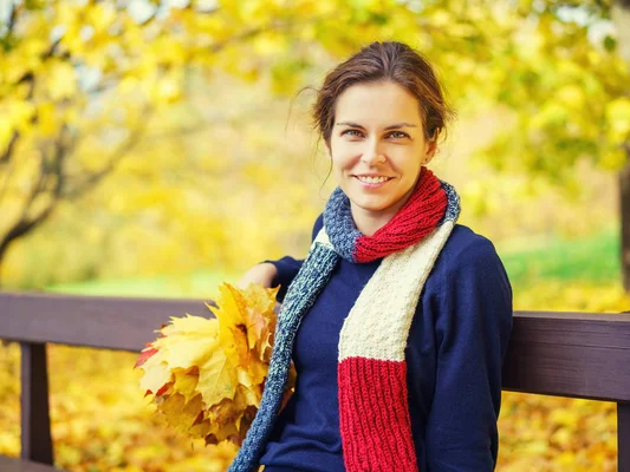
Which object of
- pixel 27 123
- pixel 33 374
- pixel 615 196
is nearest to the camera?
pixel 33 374

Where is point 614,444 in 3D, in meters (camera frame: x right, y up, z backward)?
(1.44, -1.01, -3.73)

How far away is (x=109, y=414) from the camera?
521 centimetres

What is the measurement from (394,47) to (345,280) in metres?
0.56

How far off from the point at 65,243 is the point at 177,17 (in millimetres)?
9233

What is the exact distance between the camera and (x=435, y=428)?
1.61 m

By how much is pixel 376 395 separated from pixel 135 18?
150 inches

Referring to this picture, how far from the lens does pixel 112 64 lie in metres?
4.67

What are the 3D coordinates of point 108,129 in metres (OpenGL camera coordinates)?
(-2.24, 1.16, -8.40)

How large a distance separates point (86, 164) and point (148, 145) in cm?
121

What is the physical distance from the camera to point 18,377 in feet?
21.3

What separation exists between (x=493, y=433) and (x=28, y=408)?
209 centimetres

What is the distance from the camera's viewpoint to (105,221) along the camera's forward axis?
13422mm

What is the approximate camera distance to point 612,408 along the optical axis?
430 cm

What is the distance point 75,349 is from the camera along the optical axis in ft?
29.4

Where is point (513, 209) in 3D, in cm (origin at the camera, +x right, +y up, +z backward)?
(362, 48, -1409)

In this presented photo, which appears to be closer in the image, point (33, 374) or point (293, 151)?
point (33, 374)

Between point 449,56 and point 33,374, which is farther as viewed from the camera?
point 449,56

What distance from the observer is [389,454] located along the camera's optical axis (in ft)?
5.35

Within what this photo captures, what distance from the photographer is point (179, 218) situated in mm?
9074

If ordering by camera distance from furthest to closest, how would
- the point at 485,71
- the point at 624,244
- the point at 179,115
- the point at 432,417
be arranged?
the point at 179,115
the point at 624,244
the point at 485,71
the point at 432,417

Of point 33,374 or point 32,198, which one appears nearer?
point 33,374

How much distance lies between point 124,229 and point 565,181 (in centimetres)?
824
